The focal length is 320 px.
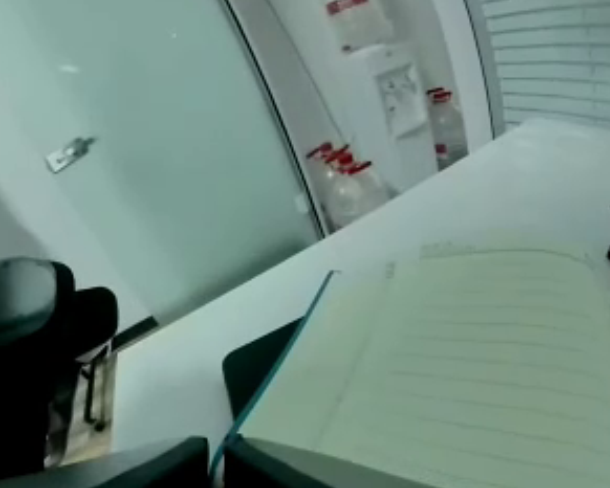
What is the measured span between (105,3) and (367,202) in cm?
124.3

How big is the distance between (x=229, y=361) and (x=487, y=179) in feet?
0.970

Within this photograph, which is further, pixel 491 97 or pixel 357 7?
pixel 357 7

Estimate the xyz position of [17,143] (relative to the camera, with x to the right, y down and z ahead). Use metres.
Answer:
(-1.189, -0.478, 0.976)

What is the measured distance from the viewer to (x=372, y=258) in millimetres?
266

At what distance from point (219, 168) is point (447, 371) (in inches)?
48.08

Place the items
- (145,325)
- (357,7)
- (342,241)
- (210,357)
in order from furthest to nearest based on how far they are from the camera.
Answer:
(145,325), (357,7), (342,241), (210,357)

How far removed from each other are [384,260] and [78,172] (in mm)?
1212

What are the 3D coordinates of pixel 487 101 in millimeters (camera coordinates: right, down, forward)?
(286, -217, 464)

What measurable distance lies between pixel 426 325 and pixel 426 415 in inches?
2.34

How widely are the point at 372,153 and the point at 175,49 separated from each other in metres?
1.045

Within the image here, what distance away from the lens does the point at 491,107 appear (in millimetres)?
469

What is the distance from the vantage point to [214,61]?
1.101 m

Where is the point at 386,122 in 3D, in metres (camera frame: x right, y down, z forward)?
(0.400, -0.574, 1.511)

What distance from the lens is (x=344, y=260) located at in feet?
0.902

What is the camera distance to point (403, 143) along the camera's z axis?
158.9 centimetres

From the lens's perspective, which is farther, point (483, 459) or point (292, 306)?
point (292, 306)

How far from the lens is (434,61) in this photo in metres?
1.752

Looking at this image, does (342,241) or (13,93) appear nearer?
(342,241)

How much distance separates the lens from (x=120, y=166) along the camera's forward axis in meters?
1.066

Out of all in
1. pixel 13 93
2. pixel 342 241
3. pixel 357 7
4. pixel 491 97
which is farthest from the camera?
pixel 357 7

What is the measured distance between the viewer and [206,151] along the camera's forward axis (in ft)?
3.938

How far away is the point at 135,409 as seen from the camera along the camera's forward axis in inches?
7.66
